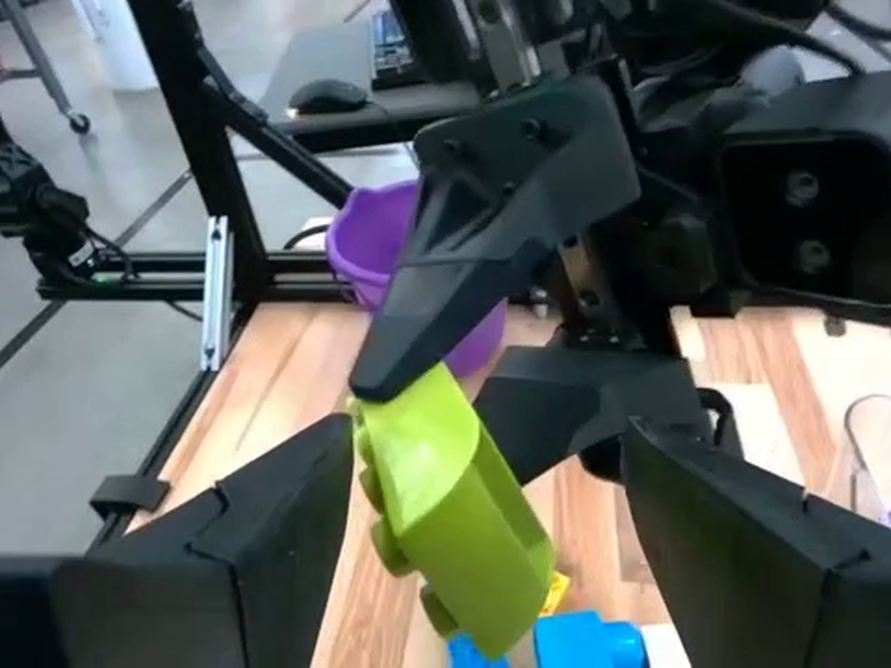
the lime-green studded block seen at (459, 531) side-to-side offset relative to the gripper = 7 mm left
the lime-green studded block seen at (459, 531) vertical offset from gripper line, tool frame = 4 mm down
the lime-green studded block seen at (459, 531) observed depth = 91 mm
